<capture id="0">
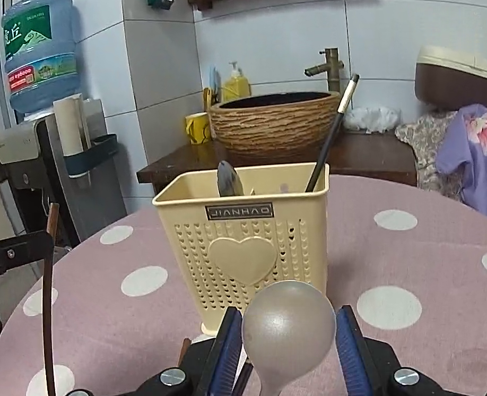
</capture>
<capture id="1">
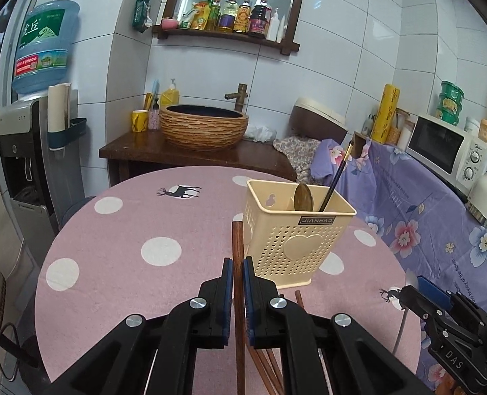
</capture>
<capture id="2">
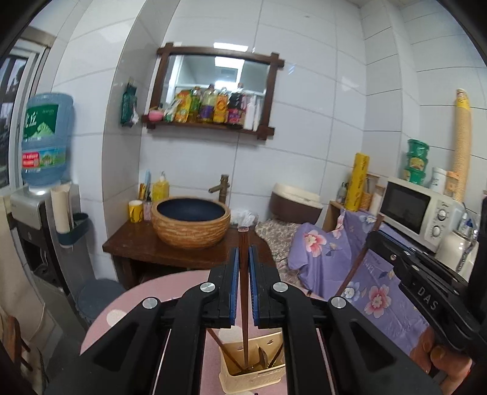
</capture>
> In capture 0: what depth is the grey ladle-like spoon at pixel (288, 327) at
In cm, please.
That's 11.3 cm.
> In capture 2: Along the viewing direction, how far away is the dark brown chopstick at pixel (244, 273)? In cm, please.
Roughly 12.1 cm.
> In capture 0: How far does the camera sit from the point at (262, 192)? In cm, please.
30.8 cm or so.
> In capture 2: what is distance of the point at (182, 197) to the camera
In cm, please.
100.7 cm, roughly.
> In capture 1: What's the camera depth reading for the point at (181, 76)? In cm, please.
Its depth is about 95.4 cm.
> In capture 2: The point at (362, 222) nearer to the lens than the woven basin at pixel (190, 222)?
nope
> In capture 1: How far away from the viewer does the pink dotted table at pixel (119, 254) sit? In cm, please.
Depth: 29.5 cm.
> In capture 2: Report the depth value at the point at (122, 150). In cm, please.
77.1 cm, roughly.
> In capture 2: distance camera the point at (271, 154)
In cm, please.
109.5 cm or so.
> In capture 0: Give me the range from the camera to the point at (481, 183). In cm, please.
54.2 cm from the camera.
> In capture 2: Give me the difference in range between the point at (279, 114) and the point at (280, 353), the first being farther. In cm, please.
by 75.5 cm
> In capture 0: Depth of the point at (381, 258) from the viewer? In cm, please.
38.9 cm.
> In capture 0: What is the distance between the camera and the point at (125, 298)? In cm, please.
About 40.3 cm.
